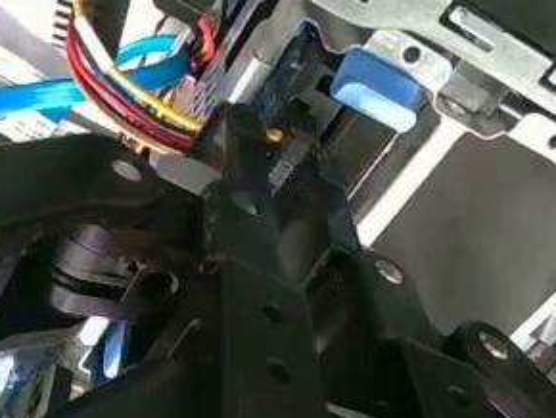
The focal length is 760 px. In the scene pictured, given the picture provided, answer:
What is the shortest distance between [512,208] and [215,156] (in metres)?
0.117

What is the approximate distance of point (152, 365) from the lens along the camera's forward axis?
0.275 ft

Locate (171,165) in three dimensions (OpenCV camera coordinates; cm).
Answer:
(-1.8, -0.7, 12.5)

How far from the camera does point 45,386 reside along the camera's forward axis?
0.336 meters

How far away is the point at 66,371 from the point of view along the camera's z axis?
0.343 metres

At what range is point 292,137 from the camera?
0.156 meters

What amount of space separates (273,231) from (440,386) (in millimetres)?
36

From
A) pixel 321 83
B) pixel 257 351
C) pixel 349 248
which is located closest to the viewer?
pixel 257 351

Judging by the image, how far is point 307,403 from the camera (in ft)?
0.258

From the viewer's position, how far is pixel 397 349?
10.1 cm

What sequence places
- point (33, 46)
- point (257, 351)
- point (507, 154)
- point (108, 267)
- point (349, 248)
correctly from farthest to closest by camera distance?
point (33, 46), point (507, 154), point (349, 248), point (108, 267), point (257, 351)

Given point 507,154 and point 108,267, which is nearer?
point 108,267

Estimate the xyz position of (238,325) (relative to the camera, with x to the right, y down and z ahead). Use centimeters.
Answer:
(-0.4, 1.3, 8.5)

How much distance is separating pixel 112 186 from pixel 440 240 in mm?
169

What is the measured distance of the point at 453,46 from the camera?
0.132 metres

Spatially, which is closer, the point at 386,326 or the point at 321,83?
the point at 386,326

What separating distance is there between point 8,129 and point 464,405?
0.203 meters

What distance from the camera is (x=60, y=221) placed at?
95 mm

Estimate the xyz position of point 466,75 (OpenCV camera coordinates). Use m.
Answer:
(0.037, -0.027, 0.155)

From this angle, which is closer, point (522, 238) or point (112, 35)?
point (112, 35)

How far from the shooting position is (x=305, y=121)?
156 mm

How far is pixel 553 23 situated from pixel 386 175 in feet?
0.161
